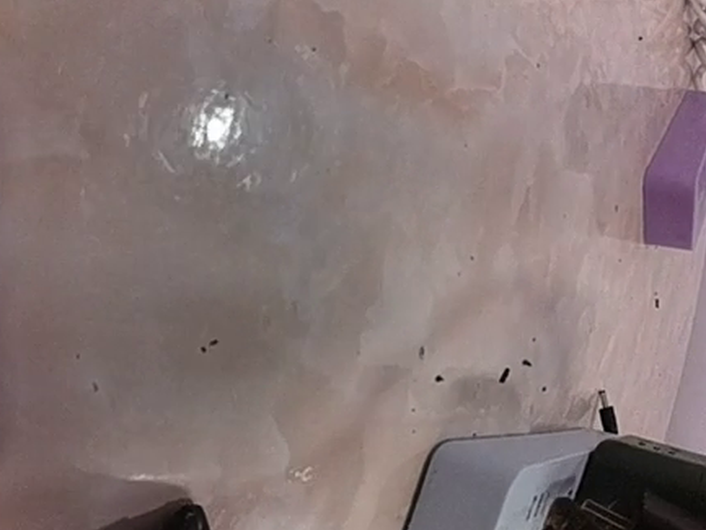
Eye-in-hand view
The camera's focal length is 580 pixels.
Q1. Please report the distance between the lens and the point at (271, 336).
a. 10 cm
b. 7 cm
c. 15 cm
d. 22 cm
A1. a

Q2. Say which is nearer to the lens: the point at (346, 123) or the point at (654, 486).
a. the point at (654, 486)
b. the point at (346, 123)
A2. b

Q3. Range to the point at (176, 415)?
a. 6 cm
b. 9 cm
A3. b

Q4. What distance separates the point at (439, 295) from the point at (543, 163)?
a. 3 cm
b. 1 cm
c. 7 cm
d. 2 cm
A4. c

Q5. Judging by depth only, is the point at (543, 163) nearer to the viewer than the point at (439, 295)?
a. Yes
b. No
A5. b

